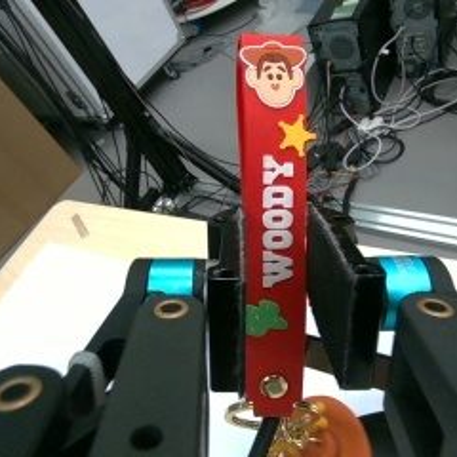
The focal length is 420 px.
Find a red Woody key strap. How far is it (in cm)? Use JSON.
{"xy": [271, 90], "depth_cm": 9.0}
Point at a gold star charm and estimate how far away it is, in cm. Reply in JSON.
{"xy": [299, 136], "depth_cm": 9.2}
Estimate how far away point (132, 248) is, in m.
0.490
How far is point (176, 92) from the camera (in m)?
2.183
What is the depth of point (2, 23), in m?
1.020
